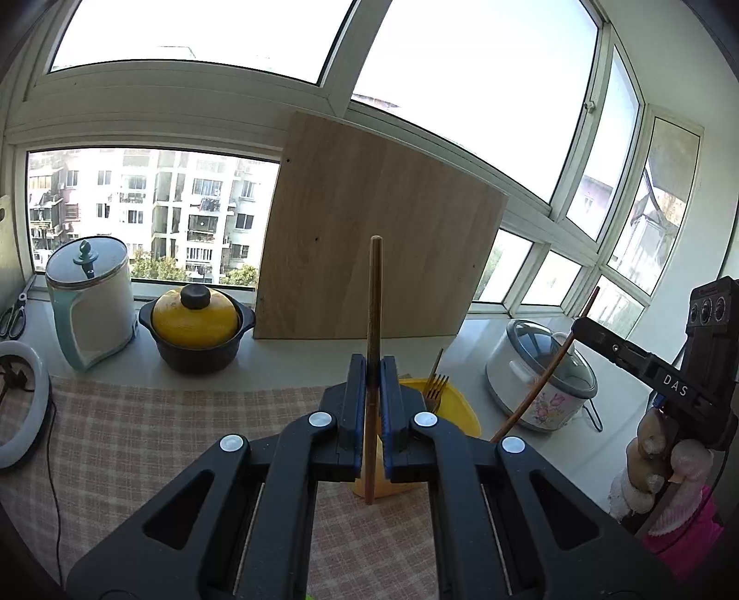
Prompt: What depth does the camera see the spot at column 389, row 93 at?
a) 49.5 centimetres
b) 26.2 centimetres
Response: a

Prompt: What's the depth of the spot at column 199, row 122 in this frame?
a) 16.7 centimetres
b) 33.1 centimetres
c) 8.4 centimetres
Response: b

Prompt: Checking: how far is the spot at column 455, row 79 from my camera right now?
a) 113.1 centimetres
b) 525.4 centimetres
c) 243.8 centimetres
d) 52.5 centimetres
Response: d

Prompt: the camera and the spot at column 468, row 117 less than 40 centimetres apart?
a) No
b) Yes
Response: a

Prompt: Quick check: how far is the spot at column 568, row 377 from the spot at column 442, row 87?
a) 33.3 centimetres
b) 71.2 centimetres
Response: b

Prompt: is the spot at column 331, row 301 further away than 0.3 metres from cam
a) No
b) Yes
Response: b

